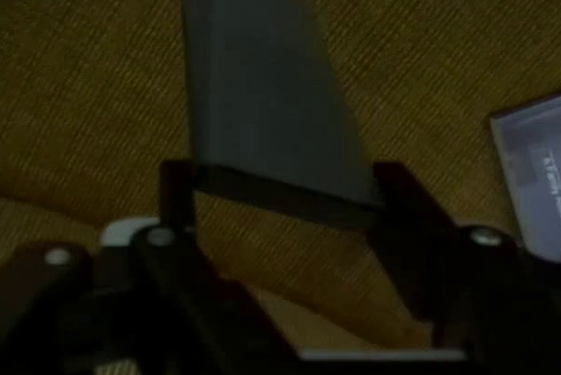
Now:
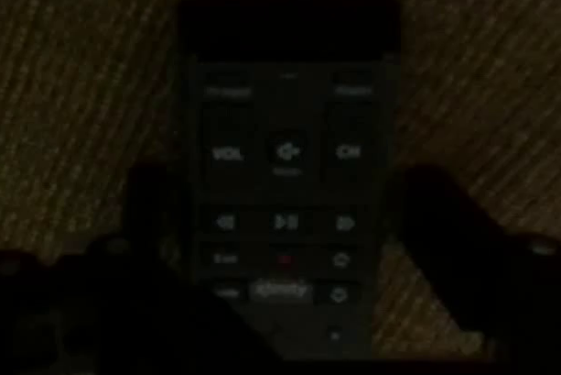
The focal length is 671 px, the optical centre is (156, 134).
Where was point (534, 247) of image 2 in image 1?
on the gripper
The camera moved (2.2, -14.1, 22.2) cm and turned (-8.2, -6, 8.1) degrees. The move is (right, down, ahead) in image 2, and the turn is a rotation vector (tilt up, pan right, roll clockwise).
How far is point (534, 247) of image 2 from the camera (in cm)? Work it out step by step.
Same point in image 1: it moves with the camera, so can't triangulate
Estimated depth: about 12.3 cm
